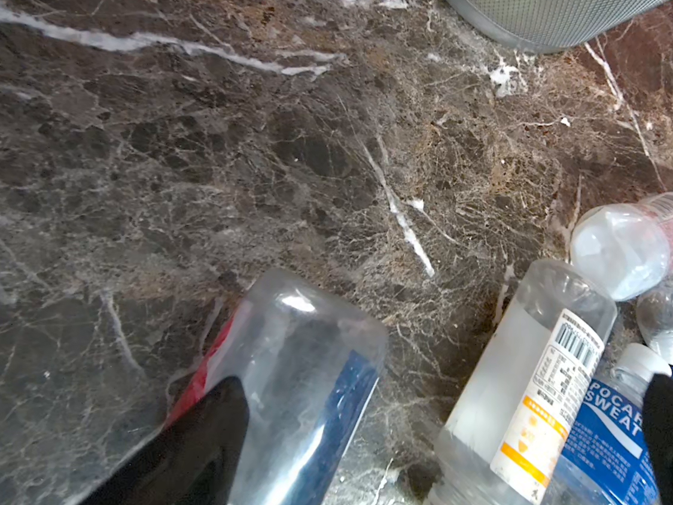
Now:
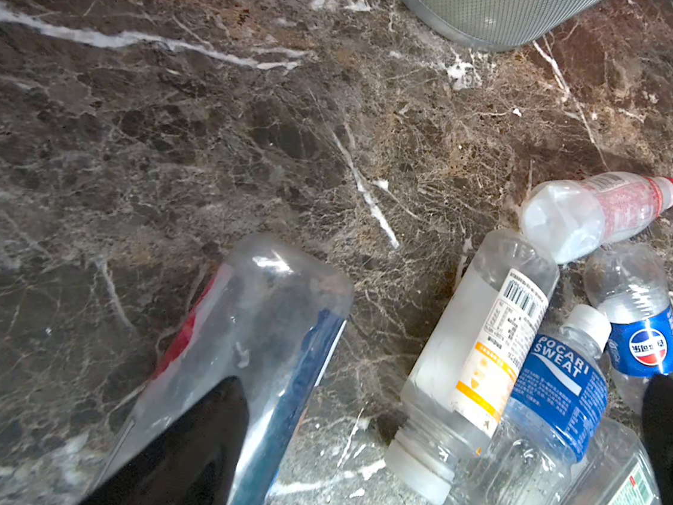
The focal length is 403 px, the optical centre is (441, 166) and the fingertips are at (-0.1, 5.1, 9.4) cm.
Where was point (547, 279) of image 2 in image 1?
[603, 318]
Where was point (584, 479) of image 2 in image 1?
out of view
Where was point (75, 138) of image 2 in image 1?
[80, 154]
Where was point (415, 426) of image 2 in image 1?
[451, 485]
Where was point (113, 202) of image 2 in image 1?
[121, 227]
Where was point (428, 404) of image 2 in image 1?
[466, 458]
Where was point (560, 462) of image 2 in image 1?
out of view
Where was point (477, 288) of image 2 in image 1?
[522, 325]
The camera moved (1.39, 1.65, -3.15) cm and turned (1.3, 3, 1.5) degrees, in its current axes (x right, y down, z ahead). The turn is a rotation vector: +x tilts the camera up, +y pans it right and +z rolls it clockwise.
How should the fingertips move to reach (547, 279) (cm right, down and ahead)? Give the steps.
In image 1: (603, 318)
Lens distortion: small
With the camera's turn undone = (603, 318) rotated by (-1.3, -3, -1.5) degrees = (584, 321)
Shift in y = 321 - 279 = 42 px
Pixels from centre = 321 - 166 = 155 px
Depth = (focal length * move down - pixels from centre * move ahead) / shift = (403 * 1.65 - 155 * (-3.15)) / 42 = (664.95 - (-488.25)) / 42 = 1153.2 / 42 = 27.5 cm
Right of the camera ~ 7.2 cm
Down from the camera ~ 7.1 cm
Offset = (right, down, depth) - fingertips = (7.2, 7.1, 27.5) - (-0.1, 5.1, 9.4) = (7.3, 2.0, 18.1) cm
Between the fingers? no
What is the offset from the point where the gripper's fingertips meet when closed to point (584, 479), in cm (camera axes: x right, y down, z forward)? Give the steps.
In image 1: out of view, so can't triangulate
Depth ~ 26.3 cm
Right of the camera ~ 9.4 cm
Down from the camera ~ 19.1 cm
Offset = (right, down, depth) - fingertips = (9.4, 19.1, 26.3) - (-0.1, 5.1, 9.4) = (9.5, 14.0, 16.9) cm
Between the fingers? no
